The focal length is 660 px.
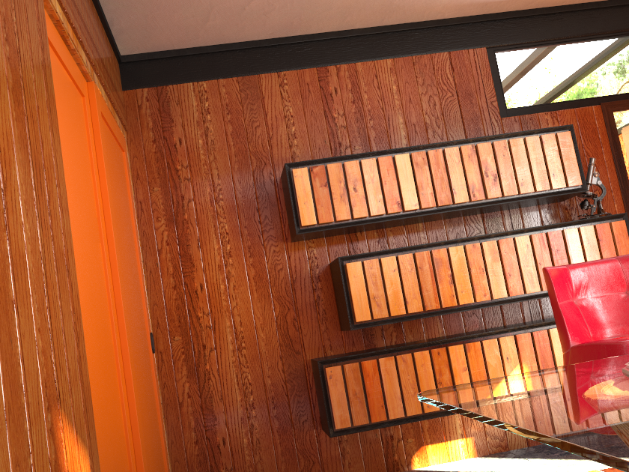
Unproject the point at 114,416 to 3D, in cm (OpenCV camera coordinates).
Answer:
(-74, 67, 243)

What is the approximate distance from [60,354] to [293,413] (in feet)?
7.34

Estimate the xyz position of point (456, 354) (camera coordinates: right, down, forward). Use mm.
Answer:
(742, 621, 3493)

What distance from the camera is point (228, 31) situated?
12.3 ft

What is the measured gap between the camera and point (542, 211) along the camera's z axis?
401cm

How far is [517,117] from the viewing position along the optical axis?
408 cm

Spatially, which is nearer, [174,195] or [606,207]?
[174,195]

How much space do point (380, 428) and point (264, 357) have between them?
2.44 feet

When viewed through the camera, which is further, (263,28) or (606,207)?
(606,207)

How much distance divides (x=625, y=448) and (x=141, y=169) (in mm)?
3210

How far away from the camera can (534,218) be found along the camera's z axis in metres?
4.00

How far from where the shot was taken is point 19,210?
143 centimetres

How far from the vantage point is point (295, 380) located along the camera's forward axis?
145 inches

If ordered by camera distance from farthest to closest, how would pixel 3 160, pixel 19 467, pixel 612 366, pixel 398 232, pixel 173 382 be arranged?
pixel 398 232, pixel 173 382, pixel 612 366, pixel 3 160, pixel 19 467

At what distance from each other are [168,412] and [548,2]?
332cm

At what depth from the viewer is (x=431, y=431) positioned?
3.73 metres

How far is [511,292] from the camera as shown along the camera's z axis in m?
3.58

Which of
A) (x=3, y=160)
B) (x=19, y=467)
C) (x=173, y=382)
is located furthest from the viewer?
(x=173, y=382)

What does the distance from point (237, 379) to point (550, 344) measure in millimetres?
1700

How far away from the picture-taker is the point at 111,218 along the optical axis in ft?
9.14

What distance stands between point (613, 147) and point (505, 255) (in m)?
1.15

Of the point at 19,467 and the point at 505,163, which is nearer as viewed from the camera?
the point at 19,467

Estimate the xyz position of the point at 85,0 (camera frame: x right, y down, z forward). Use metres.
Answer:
(-1.01, -1.03, 2.90)
